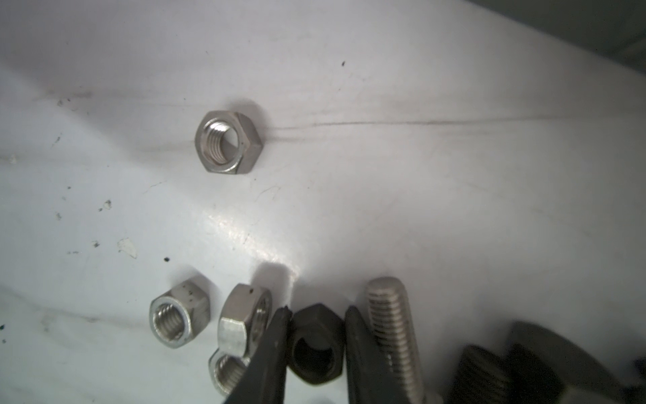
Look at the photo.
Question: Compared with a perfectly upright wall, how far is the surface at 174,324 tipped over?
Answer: 74°.

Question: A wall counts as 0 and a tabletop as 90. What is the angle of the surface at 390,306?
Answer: 64°.

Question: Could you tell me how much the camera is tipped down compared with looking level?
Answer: 77°.

